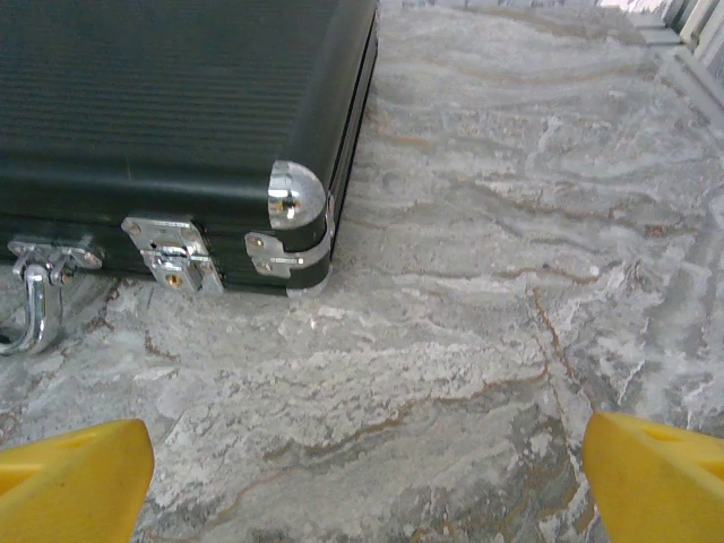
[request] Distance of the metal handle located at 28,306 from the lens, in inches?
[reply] 6.3in
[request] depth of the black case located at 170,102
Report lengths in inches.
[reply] 6.4in
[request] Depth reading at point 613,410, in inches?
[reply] 6.2in
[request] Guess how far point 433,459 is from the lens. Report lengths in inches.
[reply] 5.8in
